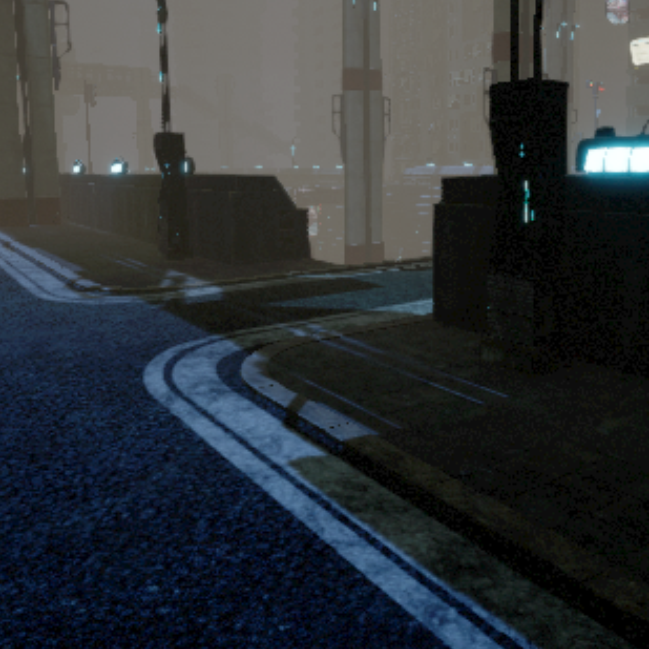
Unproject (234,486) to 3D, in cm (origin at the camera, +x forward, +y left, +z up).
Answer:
(480, 60, -106)

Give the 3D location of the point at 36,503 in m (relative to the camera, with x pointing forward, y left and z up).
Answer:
(4.67, 1.86, -1.12)

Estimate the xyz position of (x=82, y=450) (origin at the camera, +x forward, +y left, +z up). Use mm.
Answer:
(5460, 1849, -928)

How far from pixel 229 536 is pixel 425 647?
141cm

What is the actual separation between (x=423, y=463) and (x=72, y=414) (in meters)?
3.20

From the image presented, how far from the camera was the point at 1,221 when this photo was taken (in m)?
25.9

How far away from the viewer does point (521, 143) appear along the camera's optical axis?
22.8 feet

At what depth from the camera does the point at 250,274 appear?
13768 mm

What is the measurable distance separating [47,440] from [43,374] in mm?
1924

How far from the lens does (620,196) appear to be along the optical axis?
6.68m

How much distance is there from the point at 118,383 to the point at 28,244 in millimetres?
14846

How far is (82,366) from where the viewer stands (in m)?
7.68

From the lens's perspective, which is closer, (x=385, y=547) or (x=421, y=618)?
(x=421, y=618)

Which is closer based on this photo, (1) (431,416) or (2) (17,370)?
(1) (431,416)

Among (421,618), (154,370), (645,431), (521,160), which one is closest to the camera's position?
(421,618)

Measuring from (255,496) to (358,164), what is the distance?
30.7 meters

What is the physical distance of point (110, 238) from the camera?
2138 centimetres

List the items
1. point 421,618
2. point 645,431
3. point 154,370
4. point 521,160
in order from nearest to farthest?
point 421,618, point 645,431, point 521,160, point 154,370

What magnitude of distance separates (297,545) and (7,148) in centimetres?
2567

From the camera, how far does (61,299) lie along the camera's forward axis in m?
11.6

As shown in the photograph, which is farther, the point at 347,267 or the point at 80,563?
the point at 347,267

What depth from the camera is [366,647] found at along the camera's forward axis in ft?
10.6

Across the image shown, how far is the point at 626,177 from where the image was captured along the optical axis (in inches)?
260
